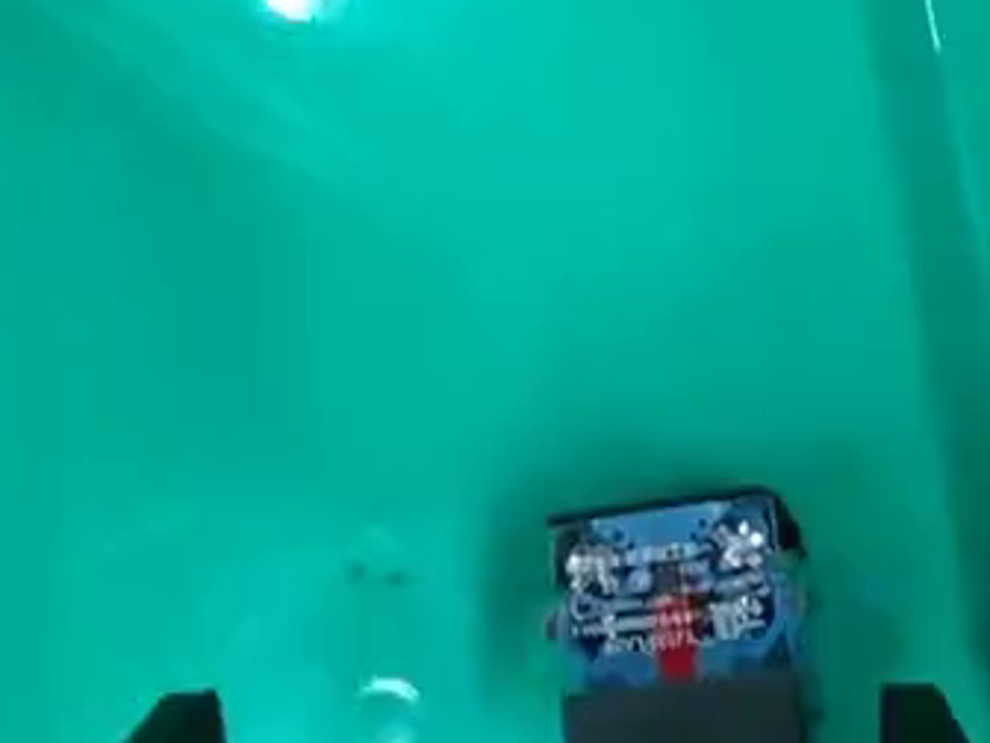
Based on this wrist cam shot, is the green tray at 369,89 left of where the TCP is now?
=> yes
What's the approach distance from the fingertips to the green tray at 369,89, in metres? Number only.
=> 0.070
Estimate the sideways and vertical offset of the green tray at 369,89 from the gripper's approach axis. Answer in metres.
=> left 0.040; up 0.087
